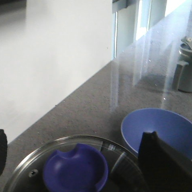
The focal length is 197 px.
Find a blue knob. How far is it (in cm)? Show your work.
Pixel: (75, 169)
Edges: (43, 168), (108, 168)
Apparent size = 108 - 43 = 65 px
Physical size ≈ 6.2 cm
Distance = focal length · physical size / apparent size = 197 · 6.2 / 65 = 18.8 cm
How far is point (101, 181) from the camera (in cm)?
17.9
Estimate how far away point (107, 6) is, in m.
0.676
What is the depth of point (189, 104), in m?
0.549
